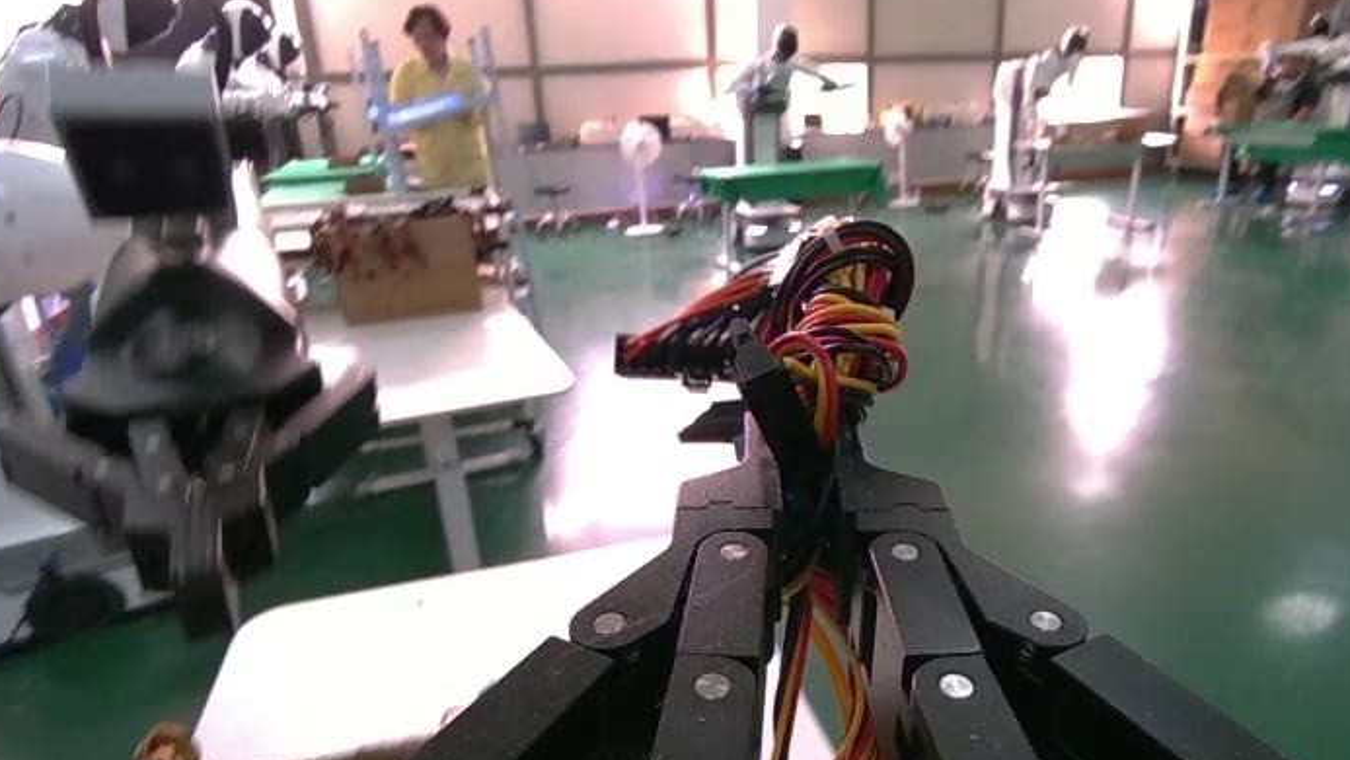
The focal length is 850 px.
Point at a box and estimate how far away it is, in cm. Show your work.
Position in the image: (400, 264)
Edge pixels: (332, 274), (475, 259)
Span in pixels = √((475 − 332)² + (274 − 259)²) = 144 px
True span ≈ 38.7 cm
Depth = focal length × true span / span in pixels = 850 × 38.7 / 144 = 228.4 cm
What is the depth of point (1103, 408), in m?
3.141
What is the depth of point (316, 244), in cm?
230.8
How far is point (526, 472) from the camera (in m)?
2.846
